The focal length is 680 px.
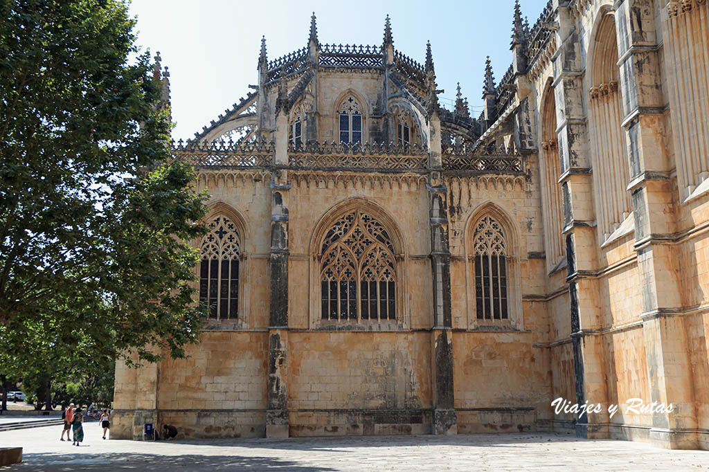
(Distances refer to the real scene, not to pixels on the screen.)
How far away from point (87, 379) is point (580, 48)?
1715 inches

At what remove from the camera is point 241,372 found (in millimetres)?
22969

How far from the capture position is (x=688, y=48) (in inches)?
658

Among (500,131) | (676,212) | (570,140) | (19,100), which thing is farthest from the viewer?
(500,131)

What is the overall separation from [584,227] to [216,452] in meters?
12.8

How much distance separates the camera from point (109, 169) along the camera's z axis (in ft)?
47.8

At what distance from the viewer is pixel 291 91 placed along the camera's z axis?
31.7 m

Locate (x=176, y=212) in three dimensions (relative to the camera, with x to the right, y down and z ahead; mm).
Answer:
(-3990, -535, 15172)

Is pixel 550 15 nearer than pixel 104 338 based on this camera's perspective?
No

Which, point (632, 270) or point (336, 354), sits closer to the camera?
point (632, 270)

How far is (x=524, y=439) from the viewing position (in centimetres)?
1983

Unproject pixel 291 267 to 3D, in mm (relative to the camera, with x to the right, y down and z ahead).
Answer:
(-2228, 1108, 23844)

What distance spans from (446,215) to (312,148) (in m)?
5.41

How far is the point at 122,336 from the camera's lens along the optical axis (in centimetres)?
1485

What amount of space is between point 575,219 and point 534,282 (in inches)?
154

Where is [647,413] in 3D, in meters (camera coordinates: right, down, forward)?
(7.62, 4.62, 17.62)

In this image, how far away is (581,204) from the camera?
2153cm

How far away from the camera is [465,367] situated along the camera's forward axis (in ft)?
76.9

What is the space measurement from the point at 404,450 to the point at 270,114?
2017 centimetres

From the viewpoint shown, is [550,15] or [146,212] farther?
[550,15]

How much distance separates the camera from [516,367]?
23.7 meters

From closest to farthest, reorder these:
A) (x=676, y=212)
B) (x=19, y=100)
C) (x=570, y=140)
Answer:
(x=19, y=100), (x=676, y=212), (x=570, y=140)

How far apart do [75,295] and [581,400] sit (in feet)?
48.0
